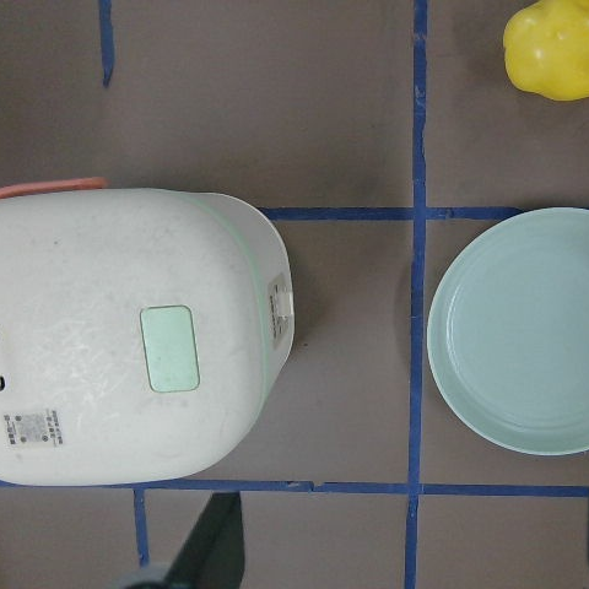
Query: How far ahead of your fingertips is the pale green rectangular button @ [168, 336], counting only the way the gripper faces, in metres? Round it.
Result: 0.13 m
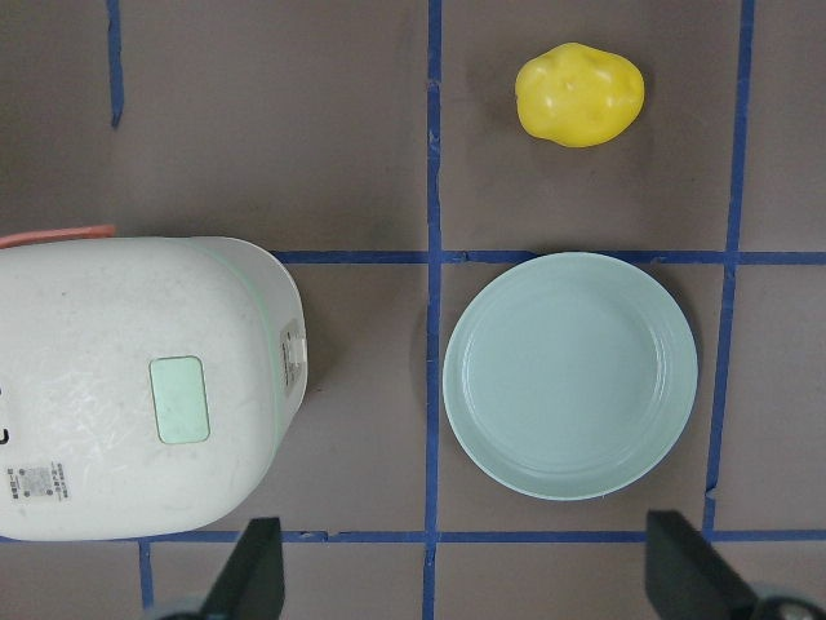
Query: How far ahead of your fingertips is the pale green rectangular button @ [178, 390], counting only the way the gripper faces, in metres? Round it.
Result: 0.15 m
